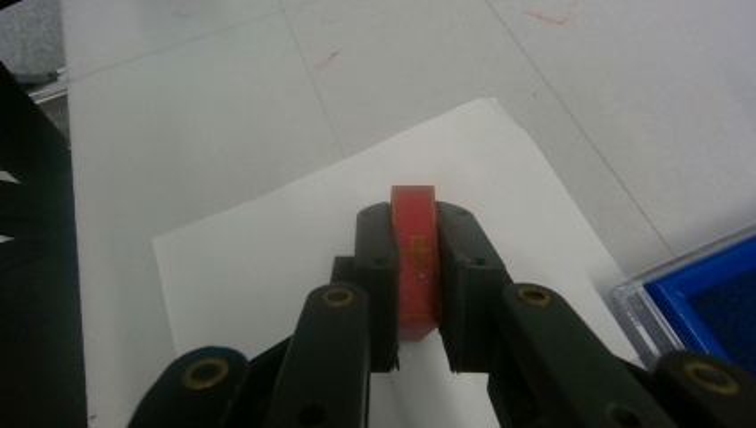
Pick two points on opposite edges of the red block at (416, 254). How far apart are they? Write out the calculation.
True size: about 3.9 cm
Edges: (412, 187), (421, 338)
Size in the image = sqrt((421 - 412)^2 + (338 - 187)^2) = 151 px
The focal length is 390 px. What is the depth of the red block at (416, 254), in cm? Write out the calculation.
Distance from the camera = focal length * true size / size in the image = 390 * 3.9 / 151 = 10.1 cm
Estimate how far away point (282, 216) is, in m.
0.146
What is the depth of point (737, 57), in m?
0.164
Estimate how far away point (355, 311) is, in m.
0.067
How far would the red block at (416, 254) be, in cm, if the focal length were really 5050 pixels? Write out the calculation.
Distance from the camera = focal length * true size / size in the image = 5050 * 3.9 / 151 = 130.4 cm
